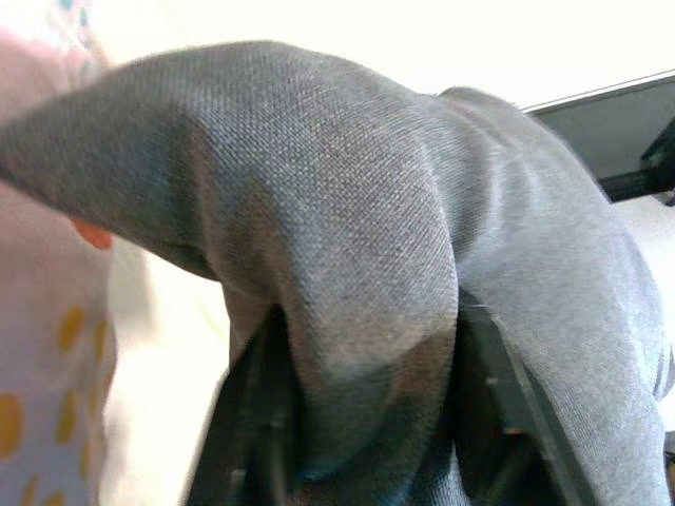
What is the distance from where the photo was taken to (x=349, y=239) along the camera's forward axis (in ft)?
0.237

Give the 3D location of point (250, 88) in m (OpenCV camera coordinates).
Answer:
(-0.017, -0.030, 0.078)

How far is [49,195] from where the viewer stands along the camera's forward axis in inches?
3.42

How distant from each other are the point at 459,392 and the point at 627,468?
2.32 inches

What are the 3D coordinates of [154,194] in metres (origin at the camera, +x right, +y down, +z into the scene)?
(-0.035, -0.011, 0.080)

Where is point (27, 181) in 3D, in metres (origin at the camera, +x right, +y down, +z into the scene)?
(-0.064, -0.014, 0.087)

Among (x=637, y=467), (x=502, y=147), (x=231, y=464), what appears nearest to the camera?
(x=231, y=464)

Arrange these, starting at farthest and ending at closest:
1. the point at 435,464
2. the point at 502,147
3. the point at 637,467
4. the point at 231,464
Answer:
the point at 502,147
the point at 637,467
the point at 435,464
the point at 231,464

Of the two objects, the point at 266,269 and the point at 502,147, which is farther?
the point at 502,147

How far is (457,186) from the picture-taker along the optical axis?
10.5cm

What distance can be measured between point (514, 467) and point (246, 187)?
0.062m

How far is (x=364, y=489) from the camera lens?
3.11 inches

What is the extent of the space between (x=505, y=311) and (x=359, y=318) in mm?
55

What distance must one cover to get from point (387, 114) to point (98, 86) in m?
0.059

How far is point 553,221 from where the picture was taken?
0.130 m

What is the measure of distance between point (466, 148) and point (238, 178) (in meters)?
0.064

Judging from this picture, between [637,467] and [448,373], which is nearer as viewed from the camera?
[448,373]

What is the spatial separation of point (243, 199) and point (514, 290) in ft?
0.249

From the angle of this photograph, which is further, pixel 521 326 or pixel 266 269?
pixel 521 326

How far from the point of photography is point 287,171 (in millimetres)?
72

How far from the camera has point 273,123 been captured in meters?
0.075

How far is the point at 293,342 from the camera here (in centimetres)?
7.2

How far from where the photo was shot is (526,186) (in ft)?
0.422
